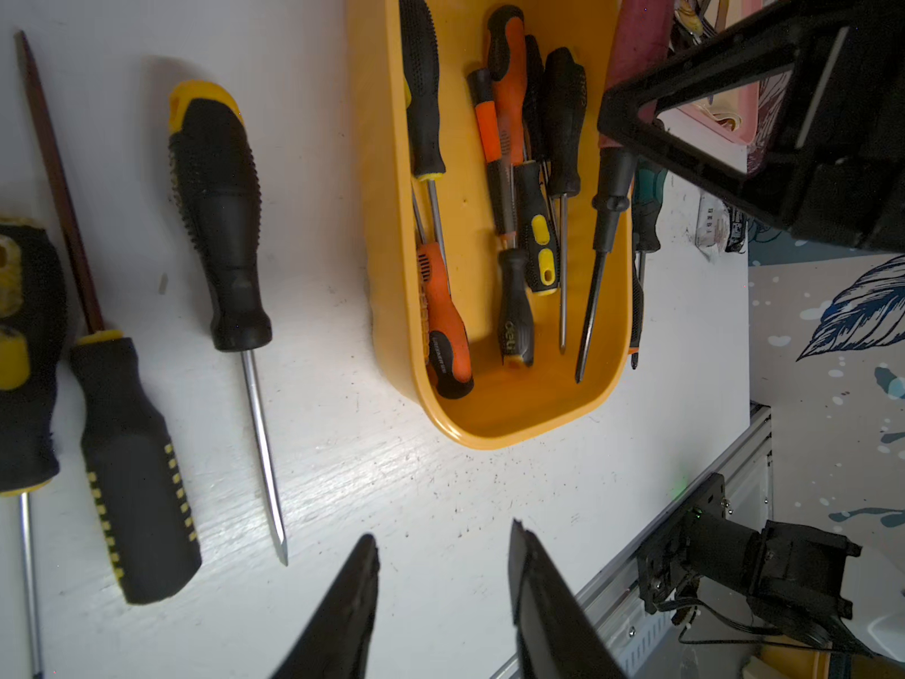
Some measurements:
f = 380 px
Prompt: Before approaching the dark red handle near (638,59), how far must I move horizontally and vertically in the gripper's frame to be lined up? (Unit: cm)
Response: 7.4cm right, 11.0cm up.

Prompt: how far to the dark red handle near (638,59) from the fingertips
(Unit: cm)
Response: About 17.4cm.

